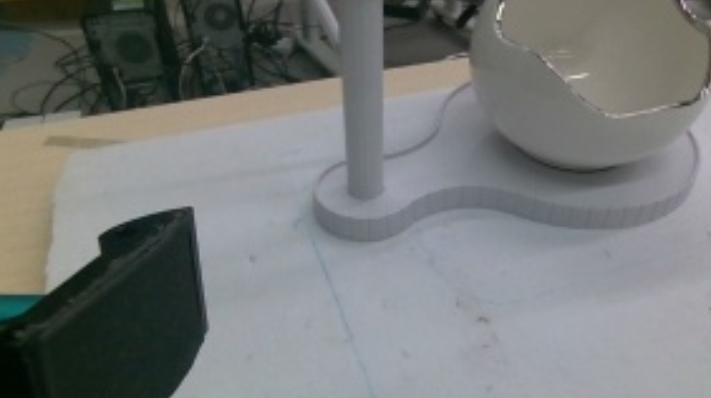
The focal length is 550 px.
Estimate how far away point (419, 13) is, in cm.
222.2
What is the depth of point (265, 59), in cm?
190.8
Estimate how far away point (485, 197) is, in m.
0.314
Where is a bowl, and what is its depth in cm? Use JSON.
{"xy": [596, 54], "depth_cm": 35.7}
